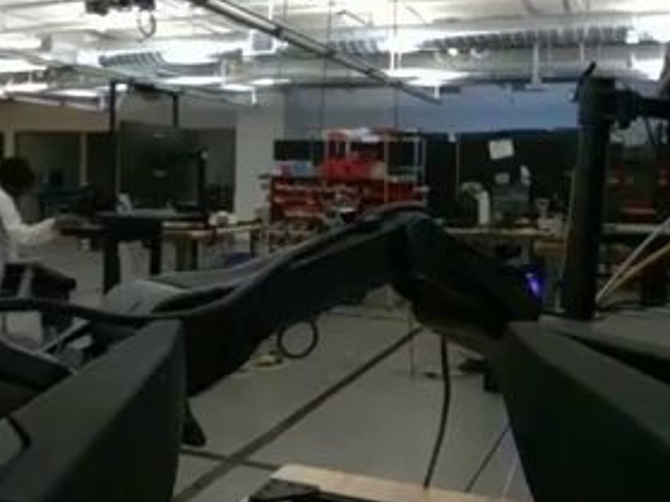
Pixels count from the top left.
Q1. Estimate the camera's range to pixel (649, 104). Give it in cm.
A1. 121.4cm

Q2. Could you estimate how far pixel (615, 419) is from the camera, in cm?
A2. 8.1cm

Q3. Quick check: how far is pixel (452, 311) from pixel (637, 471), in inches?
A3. 20.1in

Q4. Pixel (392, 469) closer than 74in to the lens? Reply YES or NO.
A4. NO

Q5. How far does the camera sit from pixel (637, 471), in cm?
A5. 7.8cm

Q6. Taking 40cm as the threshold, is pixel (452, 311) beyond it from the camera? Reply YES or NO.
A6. YES

